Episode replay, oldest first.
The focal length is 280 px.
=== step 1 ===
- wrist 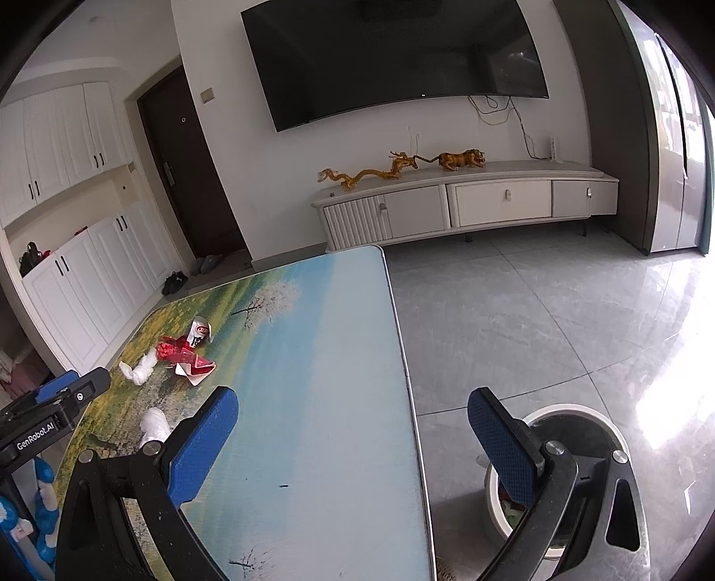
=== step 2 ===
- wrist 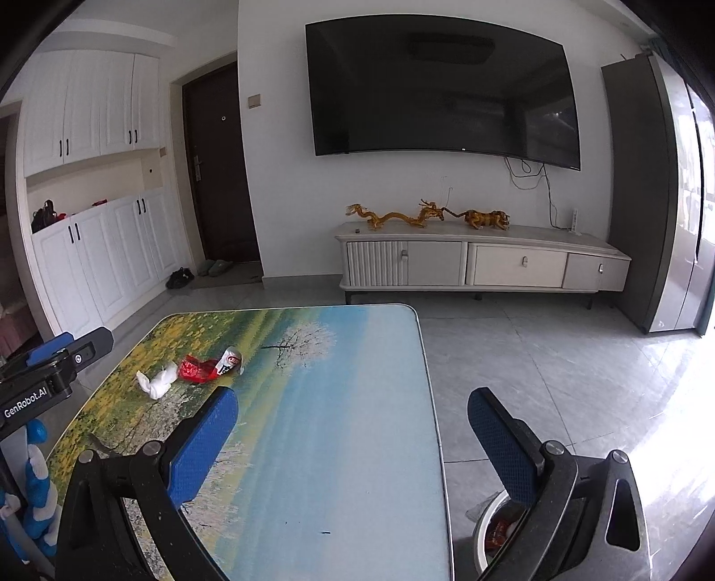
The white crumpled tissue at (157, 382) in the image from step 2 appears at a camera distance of 0.33 m.
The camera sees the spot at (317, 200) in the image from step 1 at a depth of 1.23 m.
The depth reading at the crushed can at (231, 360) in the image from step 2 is 0.37 m.
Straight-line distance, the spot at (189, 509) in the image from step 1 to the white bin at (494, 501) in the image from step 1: 0.35 m.
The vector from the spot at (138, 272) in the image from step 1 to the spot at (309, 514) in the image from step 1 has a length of 2.54 m.
